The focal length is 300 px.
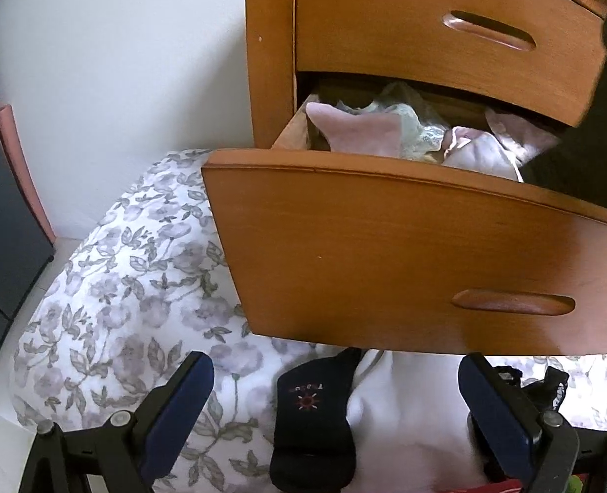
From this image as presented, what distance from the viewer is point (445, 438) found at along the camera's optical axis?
0.204 meters

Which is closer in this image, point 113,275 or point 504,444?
point 504,444

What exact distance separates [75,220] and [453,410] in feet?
5.184

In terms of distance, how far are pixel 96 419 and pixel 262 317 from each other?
300 mm

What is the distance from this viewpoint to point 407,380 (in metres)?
0.243

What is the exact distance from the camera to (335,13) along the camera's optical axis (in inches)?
8.76

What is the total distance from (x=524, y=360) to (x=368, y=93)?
413 mm

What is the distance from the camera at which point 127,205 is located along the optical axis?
0.601m

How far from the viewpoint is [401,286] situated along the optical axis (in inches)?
6.45

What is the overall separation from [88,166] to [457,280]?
1.234m

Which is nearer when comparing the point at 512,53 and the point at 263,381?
the point at 512,53

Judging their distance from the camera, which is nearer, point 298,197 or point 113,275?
point 298,197

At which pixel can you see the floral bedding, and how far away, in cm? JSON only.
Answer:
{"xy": [138, 286], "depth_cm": 42.9}

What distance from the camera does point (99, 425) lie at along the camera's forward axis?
0.879 feet

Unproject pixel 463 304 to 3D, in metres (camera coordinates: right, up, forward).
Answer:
(0.097, -0.034, 0.164)

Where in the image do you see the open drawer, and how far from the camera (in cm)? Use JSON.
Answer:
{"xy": [434, 251], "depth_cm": 14.2}

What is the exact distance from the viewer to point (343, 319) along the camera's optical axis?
0.641ft

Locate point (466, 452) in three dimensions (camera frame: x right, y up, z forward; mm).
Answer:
(142, -182, 193)

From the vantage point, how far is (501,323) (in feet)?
0.562
